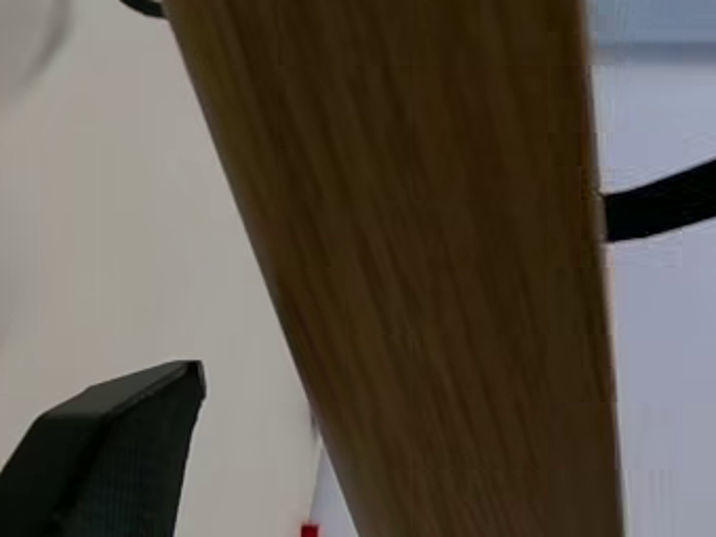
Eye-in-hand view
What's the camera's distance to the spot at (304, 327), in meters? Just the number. 0.094
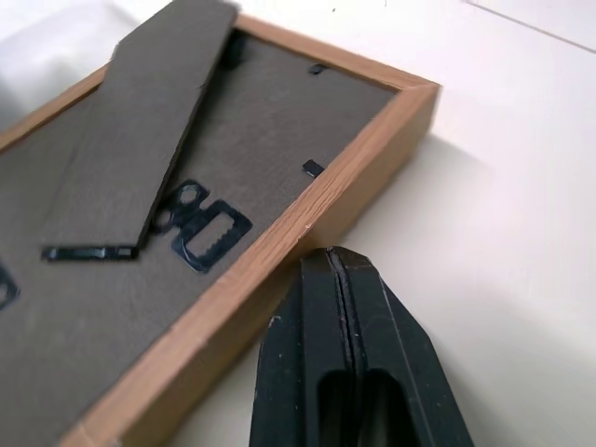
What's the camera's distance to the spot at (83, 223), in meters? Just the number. 0.108
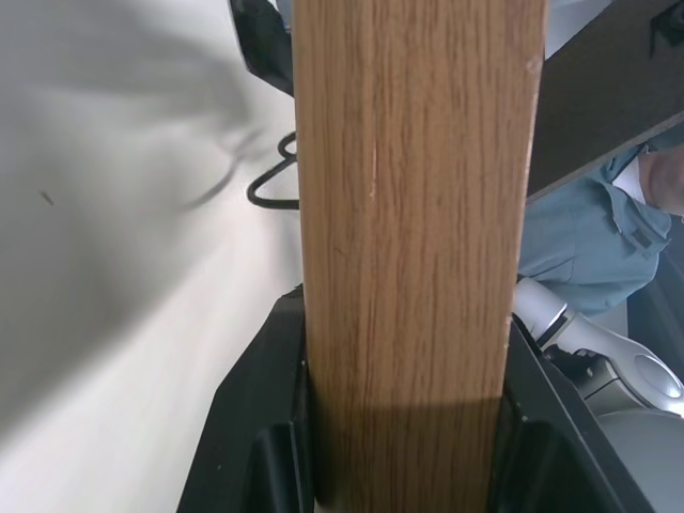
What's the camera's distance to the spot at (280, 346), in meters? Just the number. 0.070
